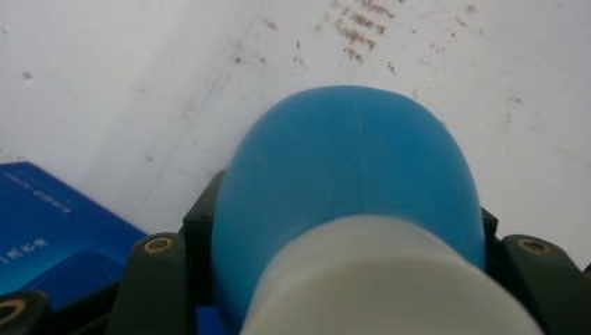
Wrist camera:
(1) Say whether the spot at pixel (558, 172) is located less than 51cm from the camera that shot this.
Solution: yep
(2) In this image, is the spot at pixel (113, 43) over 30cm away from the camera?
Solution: nope
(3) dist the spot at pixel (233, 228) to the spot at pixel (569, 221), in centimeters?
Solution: approximately 25.8cm
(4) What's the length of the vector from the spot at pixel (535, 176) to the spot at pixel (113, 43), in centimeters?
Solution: approximately 31.0cm
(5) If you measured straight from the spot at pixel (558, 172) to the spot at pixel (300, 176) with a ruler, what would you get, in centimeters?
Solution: approximately 23.2cm
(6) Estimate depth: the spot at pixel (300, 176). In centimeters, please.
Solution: approximately 8.0cm
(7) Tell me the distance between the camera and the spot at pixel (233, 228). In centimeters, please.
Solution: approximately 8.4cm
